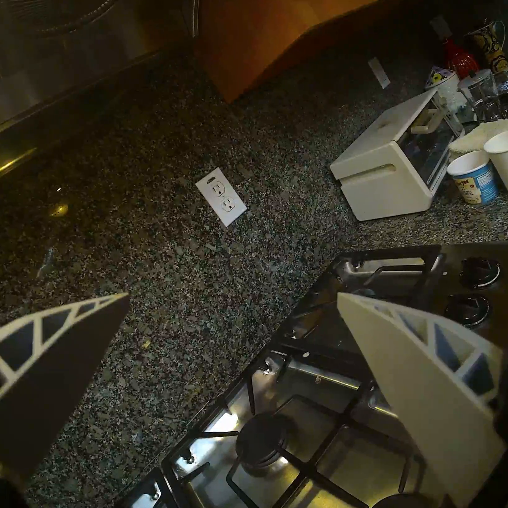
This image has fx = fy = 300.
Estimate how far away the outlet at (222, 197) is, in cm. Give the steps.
Actual size ≈ 11.2 cm
Endpoints: (206, 175), (236, 217)
Size in the image = √((236 - 206)² + (217 - 175)²) = 52 px
Distance = focal length · actual size / size in the image = 300 · 11.2 / 52 = 64.6 cm
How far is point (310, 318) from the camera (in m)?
0.583
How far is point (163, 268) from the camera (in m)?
0.572
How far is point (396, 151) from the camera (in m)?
0.638
